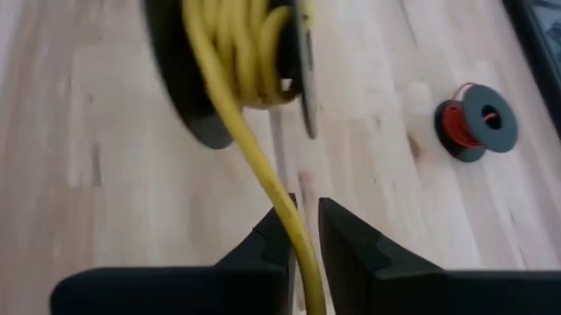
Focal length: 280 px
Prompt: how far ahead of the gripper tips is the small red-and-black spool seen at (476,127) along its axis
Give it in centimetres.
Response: 14.6cm

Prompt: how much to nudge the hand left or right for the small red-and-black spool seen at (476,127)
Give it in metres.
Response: 0.160m to the right

